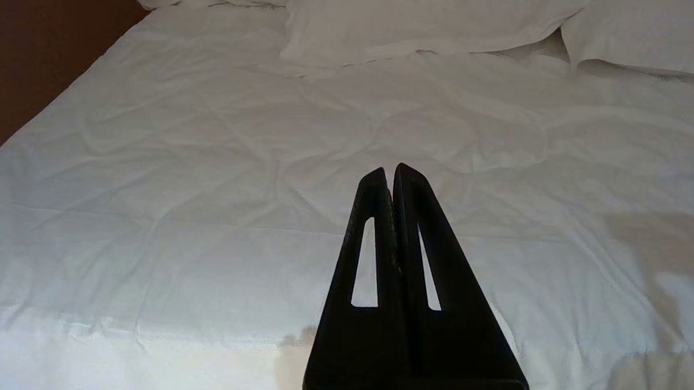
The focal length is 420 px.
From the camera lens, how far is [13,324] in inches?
20.67

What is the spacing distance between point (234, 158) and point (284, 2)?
25.37 inches

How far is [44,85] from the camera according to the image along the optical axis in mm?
1729

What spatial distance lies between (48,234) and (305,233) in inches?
14.05

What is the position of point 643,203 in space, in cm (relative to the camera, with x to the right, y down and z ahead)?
(42.1, 1.2, 57.8)

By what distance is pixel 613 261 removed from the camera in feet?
1.676

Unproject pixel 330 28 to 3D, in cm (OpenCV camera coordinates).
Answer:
(-3.4, -36.0, 90.6)

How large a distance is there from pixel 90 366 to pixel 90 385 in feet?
0.105

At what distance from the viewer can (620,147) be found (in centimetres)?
66.9

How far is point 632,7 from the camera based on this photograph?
0.790m

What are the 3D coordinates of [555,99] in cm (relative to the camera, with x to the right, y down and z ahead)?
(39.3, -18.0, 77.7)

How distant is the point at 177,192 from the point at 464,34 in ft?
2.218

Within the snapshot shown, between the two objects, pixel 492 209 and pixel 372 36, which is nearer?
pixel 492 209

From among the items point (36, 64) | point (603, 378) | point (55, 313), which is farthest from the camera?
point (36, 64)

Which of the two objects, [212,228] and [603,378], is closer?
[603,378]

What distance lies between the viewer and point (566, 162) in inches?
25.46

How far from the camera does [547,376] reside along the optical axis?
0.448 meters

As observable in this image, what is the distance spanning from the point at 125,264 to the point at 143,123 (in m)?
0.317

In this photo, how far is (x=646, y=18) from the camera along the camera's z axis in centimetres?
78.1

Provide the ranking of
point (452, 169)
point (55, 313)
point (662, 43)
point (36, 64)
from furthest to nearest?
point (36, 64)
point (662, 43)
point (452, 169)
point (55, 313)

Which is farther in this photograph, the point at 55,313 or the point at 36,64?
the point at 36,64

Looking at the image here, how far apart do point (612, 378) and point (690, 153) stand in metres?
0.423

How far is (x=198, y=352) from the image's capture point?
1.581 ft
